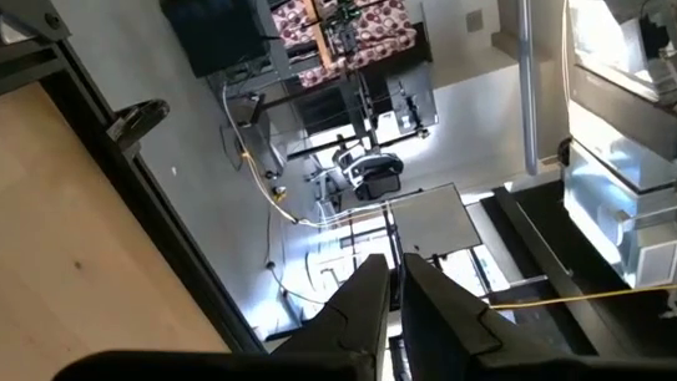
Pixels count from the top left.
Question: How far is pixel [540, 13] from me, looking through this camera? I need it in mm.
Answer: about 3271 millimetres

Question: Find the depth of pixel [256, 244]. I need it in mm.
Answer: about 2589 millimetres

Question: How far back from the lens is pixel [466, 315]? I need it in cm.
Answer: about 6.8 centimetres

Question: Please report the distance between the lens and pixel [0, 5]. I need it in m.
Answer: about 0.209 metres

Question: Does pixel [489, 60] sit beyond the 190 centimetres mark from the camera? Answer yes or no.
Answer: yes

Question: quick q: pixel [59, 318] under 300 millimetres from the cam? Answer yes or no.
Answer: yes

